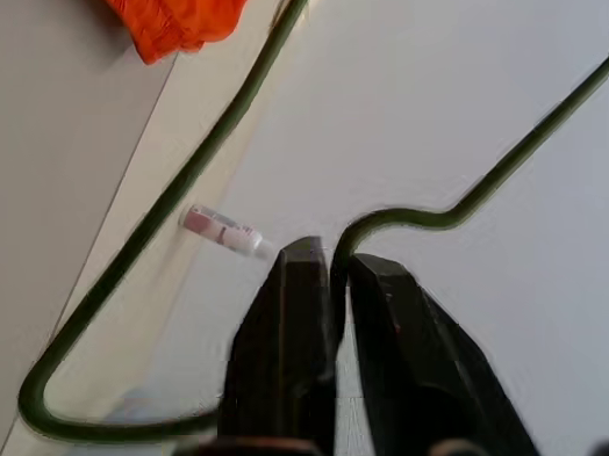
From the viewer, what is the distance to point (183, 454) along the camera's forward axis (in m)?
0.05

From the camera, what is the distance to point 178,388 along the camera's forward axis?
714mm

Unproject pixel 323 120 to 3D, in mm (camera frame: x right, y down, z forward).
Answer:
(30, -166, 704)

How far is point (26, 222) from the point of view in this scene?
10.75 inches

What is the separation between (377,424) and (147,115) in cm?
33.9

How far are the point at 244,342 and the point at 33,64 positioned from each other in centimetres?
21.8

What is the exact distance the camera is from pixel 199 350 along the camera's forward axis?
0.71 metres

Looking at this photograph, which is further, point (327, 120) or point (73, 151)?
point (327, 120)

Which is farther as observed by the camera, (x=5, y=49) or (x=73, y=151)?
(x=73, y=151)

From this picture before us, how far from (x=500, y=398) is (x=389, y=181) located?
0.66 meters

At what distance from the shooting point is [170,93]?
38.1 centimetres

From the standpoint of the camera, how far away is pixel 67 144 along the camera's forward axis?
0.907 ft

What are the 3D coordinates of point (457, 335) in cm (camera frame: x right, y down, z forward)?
(2.3, 1.6, 6.9)

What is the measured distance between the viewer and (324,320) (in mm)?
69

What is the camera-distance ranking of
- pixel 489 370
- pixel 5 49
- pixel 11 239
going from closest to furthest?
pixel 489 370 < pixel 5 49 < pixel 11 239

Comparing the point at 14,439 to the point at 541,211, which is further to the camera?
the point at 541,211

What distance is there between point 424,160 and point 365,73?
0.530 feet

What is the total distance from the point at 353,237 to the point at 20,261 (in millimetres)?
262

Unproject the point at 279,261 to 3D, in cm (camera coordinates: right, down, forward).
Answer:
(-0.5, 0.6, 8.5)

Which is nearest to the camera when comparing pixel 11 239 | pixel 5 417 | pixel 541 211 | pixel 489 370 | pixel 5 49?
pixel 489 370

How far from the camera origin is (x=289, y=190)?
0.71 metres

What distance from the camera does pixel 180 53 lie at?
36.9 cm

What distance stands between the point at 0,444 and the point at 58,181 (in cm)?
24.4
